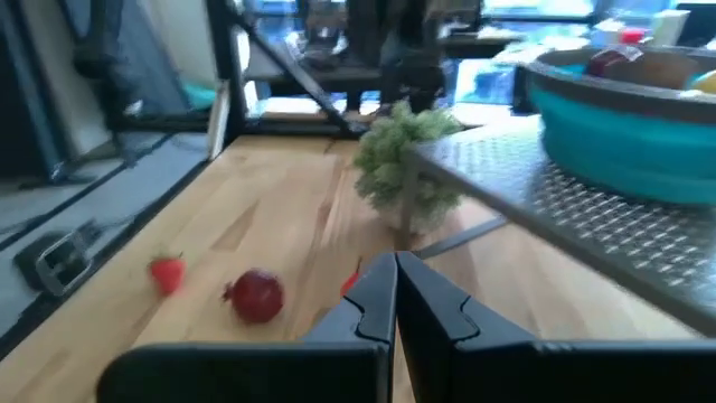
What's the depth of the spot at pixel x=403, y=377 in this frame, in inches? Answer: Somewhere near 10.9 inches.
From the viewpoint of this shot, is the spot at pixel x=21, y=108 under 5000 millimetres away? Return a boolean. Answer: True
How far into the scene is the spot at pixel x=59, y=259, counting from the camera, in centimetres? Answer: About 33.6 centimetres from the camera.
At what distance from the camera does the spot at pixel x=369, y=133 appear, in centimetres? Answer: Approximately 39.4 centimetres.
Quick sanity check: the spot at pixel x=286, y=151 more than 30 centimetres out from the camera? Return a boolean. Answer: True
